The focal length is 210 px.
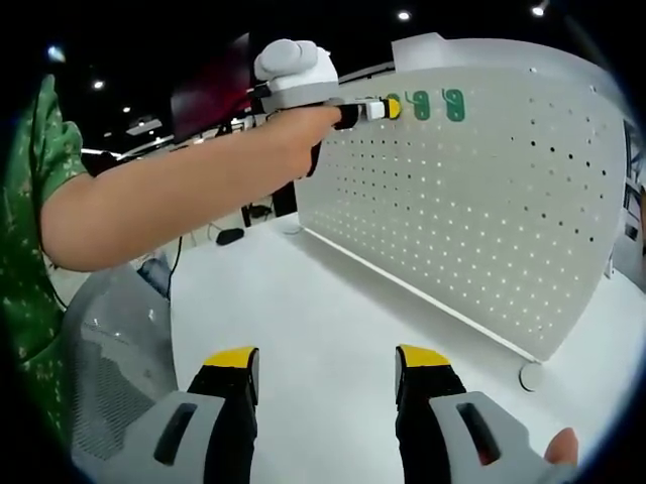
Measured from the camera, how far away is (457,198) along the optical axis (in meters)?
0.24

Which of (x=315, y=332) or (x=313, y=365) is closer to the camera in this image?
(x=313, y=365)

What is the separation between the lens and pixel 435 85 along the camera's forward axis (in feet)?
0.62

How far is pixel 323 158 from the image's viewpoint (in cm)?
45.5

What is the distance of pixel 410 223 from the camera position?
327 mm

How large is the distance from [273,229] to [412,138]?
0.54 meters

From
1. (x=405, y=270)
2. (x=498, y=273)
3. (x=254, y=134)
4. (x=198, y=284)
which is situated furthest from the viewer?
(x=198, y=284)

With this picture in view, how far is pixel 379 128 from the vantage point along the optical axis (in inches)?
11.87

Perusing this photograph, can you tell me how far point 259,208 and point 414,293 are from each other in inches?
137.00

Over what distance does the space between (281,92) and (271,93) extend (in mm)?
17

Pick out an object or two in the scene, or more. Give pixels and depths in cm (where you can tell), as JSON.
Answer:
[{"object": "grey mesh chair", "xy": [106, 373]}, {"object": "board", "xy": [486, 201], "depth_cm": 20.7}]

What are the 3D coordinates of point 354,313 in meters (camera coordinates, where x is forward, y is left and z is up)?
(0.342, -0.047, -0.106)

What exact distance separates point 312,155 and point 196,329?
0.35 metres

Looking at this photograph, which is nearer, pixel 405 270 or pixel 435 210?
pixel 435 210

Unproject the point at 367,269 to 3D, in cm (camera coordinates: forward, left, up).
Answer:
(44.6, -8.8, -4.3)

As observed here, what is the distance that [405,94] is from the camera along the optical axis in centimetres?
23.3

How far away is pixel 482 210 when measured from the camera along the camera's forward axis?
0.21m

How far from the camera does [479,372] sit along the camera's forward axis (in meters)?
0.20
